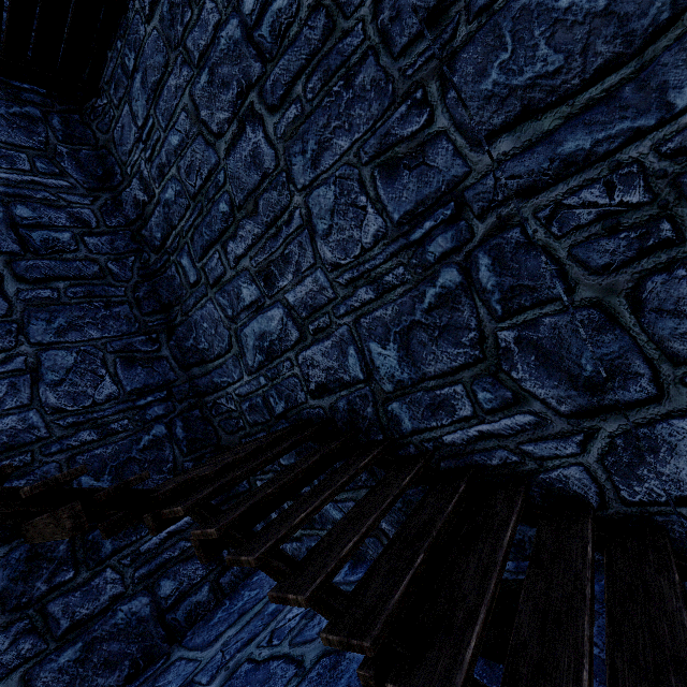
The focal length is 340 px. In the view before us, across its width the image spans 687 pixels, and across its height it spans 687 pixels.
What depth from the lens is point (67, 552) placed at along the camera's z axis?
11.8 feet

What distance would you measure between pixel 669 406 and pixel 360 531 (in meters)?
2.05

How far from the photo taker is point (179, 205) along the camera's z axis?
4656mm

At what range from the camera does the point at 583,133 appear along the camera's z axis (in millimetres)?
2082

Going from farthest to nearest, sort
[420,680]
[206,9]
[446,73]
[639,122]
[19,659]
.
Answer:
[206,9], [19,659], [446,73], [639,122], [420,680]

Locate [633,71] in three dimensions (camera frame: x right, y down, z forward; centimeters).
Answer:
(161, -151, 191)

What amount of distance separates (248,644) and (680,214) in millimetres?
4807

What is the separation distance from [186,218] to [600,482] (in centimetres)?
522

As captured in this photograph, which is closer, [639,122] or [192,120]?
[639,122]

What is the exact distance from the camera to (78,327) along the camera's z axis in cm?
445

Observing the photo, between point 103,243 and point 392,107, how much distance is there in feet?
15.1

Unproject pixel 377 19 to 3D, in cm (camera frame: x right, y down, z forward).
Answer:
(26, -251, 266)

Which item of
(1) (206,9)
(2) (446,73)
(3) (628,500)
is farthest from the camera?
(1) (206,9)

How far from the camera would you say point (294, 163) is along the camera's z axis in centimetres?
339

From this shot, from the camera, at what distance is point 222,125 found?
3879mm

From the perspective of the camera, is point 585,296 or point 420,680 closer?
point 420,680

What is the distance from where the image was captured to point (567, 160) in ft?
7.06

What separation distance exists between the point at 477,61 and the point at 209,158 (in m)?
3.09

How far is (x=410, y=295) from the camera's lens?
294cm

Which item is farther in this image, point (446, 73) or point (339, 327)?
point (339, 327)

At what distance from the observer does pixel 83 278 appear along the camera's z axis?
15.4 ft

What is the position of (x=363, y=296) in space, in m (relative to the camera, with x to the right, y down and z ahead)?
(0.19, -0.44, 3.22)

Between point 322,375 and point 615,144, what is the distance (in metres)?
2.92
